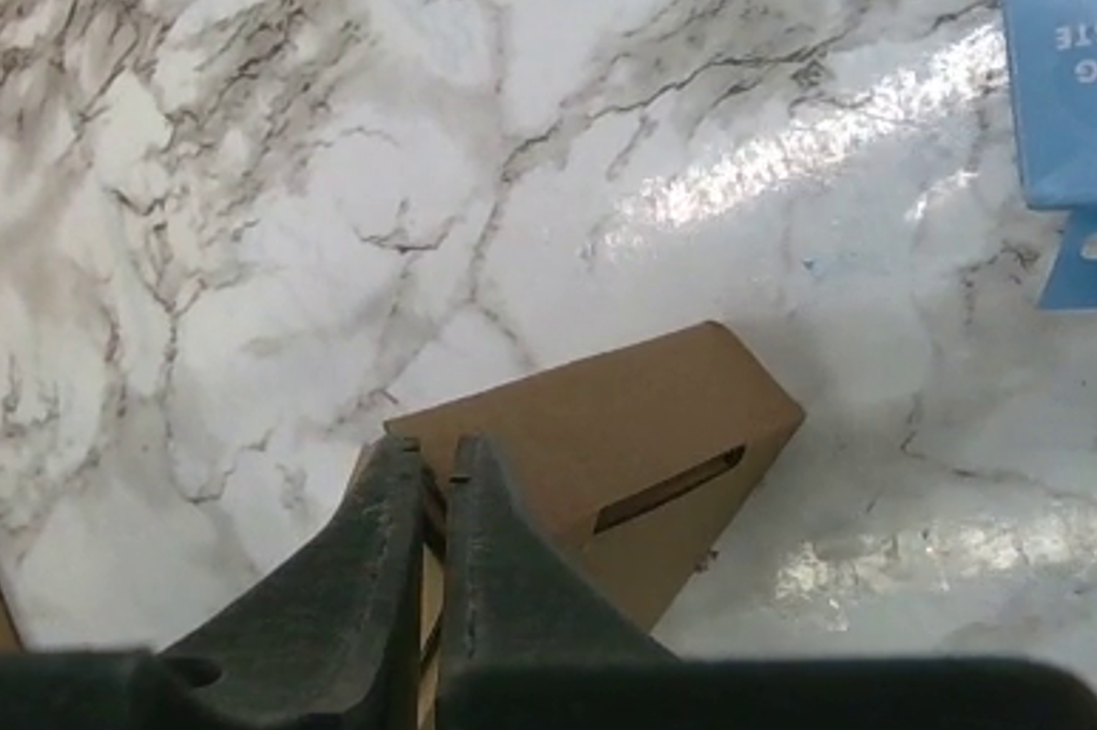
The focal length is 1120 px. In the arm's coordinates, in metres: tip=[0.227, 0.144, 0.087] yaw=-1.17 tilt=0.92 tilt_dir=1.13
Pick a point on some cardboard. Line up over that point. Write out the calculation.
Cardboard: pixel (638, 447)
Going straight down, the gripper lands at: (591, 407)
Error right in the picture ≈ 0.006 m
Error up in the picture ≈ -0.006 m
Picture right, in the arm's axes = (cos(yaw), sin(yaw)) = (cos(-1.17), sin(-1.17)) = (0.390, -0.921)
Picture up, in the arm's axes = (-sin(yaw), cos(yaw)) = (0.921, 0.390)
Move = error right · picture right + error up · picture up = 0.006 · (0.390, -0.921) + (-0.006) · (0.921, 0.390) = (-0.003, -0.008) m
Goal = tip + move = (0.227, 0.144) + (-0.003, -0.008) = (0.224, 0.136) m
Distance to move = √((-0.003)² + (-0.008)²) = 0.009 m
Already lined up (within 0.02 m)? 0.009 < 0.02, so yes
